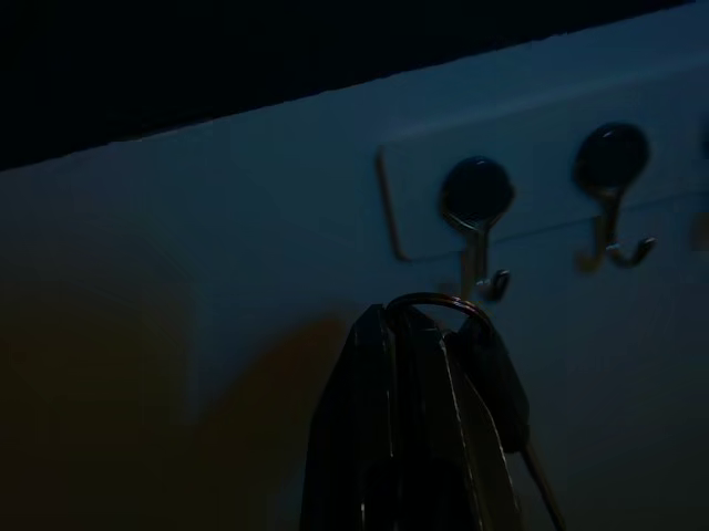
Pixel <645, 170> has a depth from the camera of 14.0 cm.
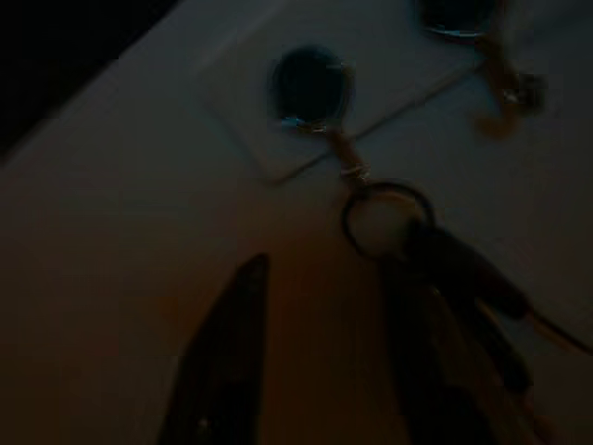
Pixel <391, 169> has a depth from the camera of 11.0 cm.
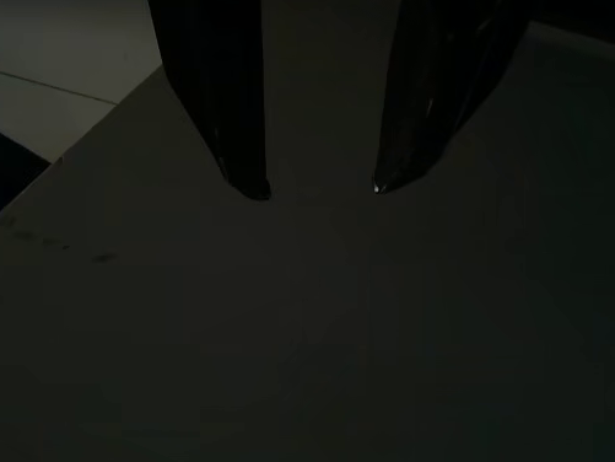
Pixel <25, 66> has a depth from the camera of 78.3 cm.
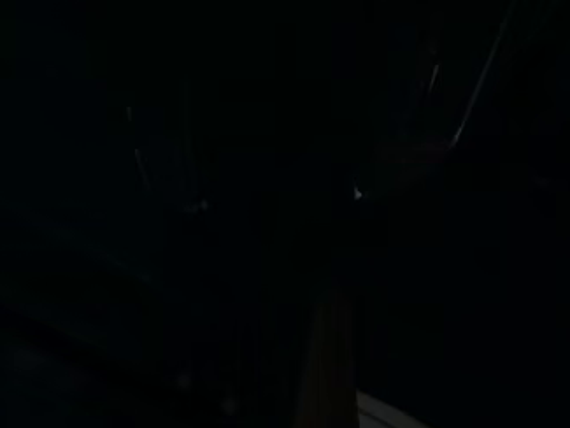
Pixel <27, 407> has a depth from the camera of 63.9 cm.
